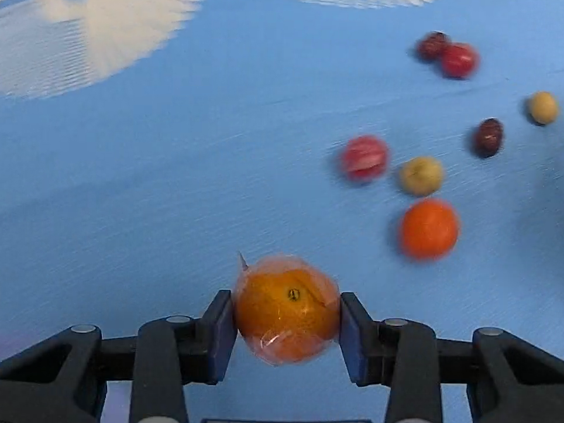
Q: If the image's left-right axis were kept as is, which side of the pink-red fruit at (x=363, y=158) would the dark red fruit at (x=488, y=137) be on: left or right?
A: right
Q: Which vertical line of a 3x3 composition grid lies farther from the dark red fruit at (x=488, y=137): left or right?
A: left
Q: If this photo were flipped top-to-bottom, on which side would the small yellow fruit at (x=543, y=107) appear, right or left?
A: right
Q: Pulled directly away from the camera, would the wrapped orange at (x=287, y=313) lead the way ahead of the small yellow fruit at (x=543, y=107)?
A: no
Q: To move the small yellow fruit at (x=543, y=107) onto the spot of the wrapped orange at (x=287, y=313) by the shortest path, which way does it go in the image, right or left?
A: left
